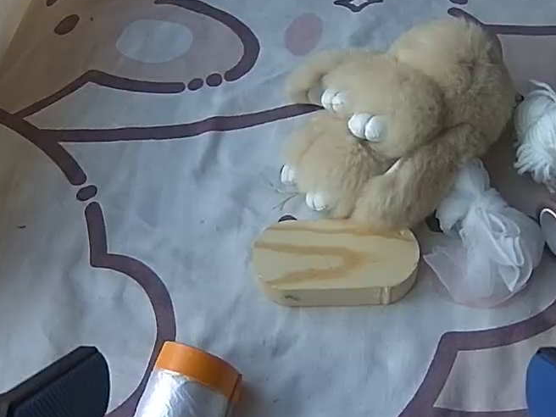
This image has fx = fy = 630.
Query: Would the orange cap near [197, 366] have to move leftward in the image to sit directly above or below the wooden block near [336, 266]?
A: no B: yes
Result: A
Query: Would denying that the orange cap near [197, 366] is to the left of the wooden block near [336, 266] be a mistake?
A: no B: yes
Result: B
